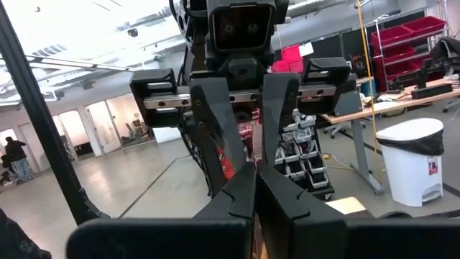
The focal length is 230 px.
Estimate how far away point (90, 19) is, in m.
3.719
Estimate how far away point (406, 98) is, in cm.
203.8
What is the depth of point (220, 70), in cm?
20.0
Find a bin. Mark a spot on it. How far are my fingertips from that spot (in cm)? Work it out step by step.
Where the fingertips would meet: pixel (253, 170), depth ≈ 10.9 cm
Bin: pixel (410, 140), depth ≈ 167.6 cm
Forward = object depth − fingertip depth = 167.6 − 10.9 = 156.7 cm
Right of the fingertips ≈ 129.5 cm
Down from the fingertips ≈ 5.2 cm
Total distance = √(forward² + right² + down²) = √(156.7² + 129.5² + 5.2²) = 203.4 cm
